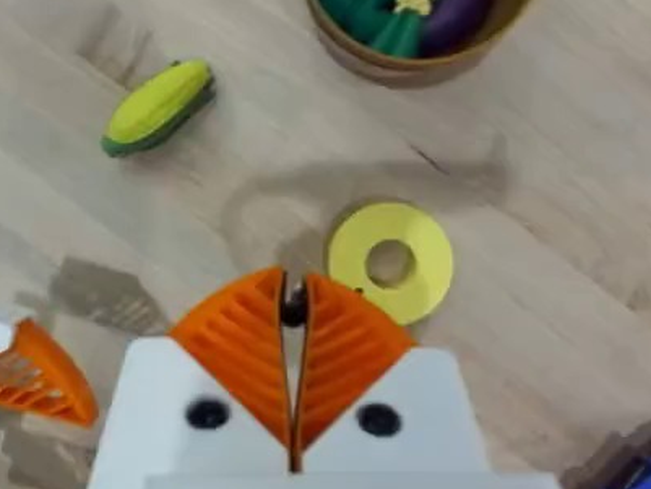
Of the two, the spot at (315, 268) and the bucket seen at (418, 12), the one nearest the camera is the bucket seen at (418, 12).
Seen from the camera, the spot at (301, 210) lies at a depth of 439 mm.
Weighing the spot at (538, 202) against the spot at (57, 377) for camera distance, the nearer is the spot at (57, 377).
The distance from the camera to the spot at (116, 281) is 434 mm.
The straight-line distance between the bucket seen at (418, 12) and the spot at (315, 268) is 188 mm.
In this image, the depth of the spot at (338, 65) is roughly 431 mm.
From the look of it, the spot at (638, 220) is 460 mm from the camera.
Between the spot at (638, 220) and the spot at (538, 202), the distance is 76 mm.
